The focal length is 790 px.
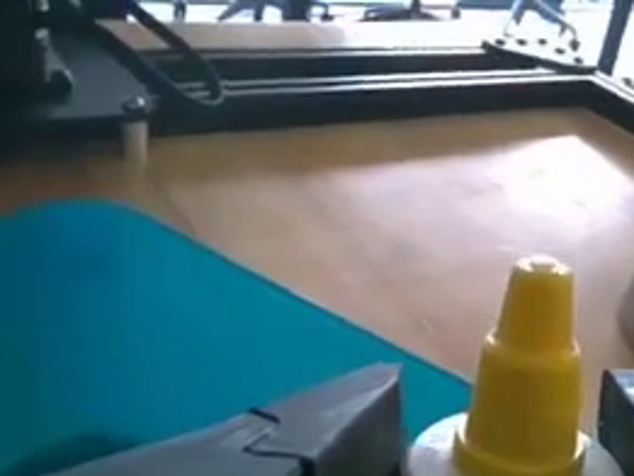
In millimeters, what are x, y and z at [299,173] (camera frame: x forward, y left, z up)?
(388, 6, 31)

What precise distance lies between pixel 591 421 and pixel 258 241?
151 mm

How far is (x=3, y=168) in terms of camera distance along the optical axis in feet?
1.177

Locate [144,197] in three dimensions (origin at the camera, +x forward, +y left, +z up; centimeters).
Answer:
(35.1, 7.1, 1.7)

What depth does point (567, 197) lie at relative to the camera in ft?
1.320

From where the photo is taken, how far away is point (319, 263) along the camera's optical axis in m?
0.321

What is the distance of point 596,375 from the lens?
0.275m

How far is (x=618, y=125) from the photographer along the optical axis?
50.7cm

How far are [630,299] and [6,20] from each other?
28.0cm

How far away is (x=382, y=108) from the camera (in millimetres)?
459

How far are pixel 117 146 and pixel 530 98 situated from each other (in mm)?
266

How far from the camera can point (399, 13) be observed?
328.7 centimetres

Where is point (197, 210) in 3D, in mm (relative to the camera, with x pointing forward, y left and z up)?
(346, 48, 12)

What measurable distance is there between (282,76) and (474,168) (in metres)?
0.130

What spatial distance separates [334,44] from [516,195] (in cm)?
18.8

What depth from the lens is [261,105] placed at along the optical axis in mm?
425

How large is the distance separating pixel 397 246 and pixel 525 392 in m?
0.255

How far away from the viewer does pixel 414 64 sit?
0.513m
